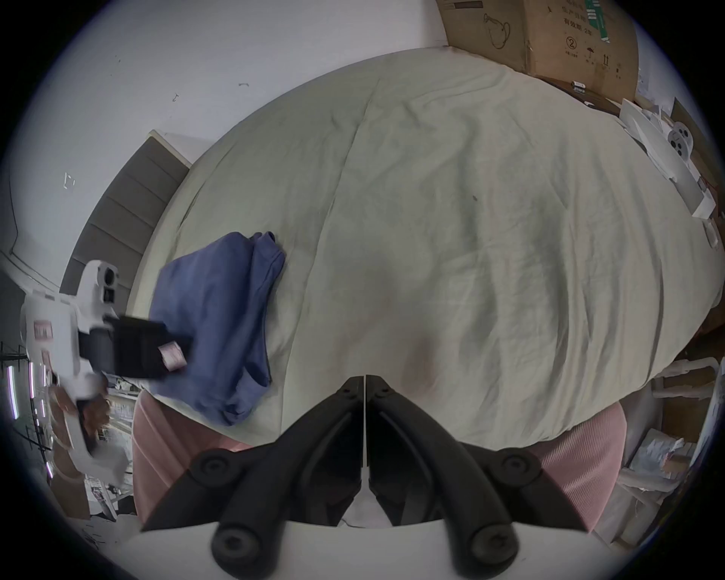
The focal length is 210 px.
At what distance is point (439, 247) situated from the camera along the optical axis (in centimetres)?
14.9

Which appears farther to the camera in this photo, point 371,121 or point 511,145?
point 371,121

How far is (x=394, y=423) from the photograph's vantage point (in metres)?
0.07

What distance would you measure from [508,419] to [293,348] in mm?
160

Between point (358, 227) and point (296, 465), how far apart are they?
0.563 feet

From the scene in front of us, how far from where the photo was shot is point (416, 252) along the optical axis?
0.15 meters

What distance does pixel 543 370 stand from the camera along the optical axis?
9.4 centimetres

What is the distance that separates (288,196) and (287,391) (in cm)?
21.8

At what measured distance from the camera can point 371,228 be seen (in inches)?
6.94

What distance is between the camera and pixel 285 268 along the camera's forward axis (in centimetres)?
19.5

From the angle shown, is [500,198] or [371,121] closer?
[500,198]

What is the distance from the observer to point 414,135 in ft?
0.69

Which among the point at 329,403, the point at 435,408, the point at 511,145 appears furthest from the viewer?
the point at 511,145

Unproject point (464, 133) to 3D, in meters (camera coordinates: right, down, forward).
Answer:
(0.118, -0.181, 0.186)

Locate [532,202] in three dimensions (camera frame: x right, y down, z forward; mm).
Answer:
(142, -74, 133)

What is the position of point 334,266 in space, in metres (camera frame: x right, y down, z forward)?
(-0.023, -0.019, 0.175)

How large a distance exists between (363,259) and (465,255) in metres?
0.08

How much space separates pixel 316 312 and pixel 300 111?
52.4 cm

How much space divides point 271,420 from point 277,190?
0.886 ft

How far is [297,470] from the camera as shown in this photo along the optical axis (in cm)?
4.1

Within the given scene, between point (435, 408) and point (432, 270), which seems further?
point (432, 270)

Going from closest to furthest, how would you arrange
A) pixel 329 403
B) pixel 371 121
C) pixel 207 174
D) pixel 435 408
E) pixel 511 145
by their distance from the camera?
pixel 329 403 → pixel 435 408 → pixel 511 145 → pixel 371 121 → pixel 207 174

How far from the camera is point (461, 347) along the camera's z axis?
12.0 cm
